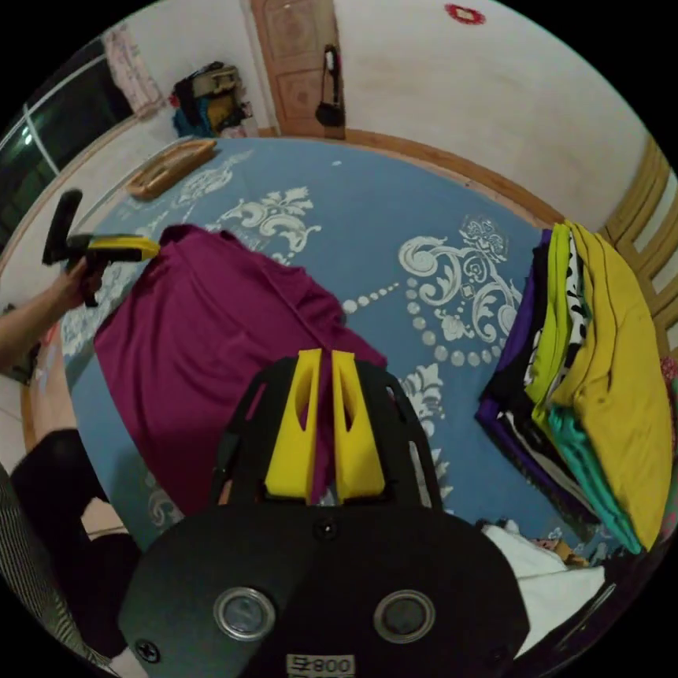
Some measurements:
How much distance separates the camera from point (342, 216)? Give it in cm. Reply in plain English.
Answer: In this image, the depth of point (342, 216) is roughly 46.5 cm.
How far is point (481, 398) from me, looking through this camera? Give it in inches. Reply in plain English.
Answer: From where the picture was taken, point (481, 398) is about 11.4 in away.
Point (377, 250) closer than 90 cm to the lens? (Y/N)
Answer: Y
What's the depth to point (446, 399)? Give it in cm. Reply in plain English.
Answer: Point (446, 399) appears at a camera distance of 29.3 cm.
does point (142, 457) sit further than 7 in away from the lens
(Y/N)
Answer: Y
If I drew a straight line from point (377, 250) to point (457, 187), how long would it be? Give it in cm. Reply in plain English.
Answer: The distance separating point (377, 250) and point (457, 187) is roughly 40.3 cm.
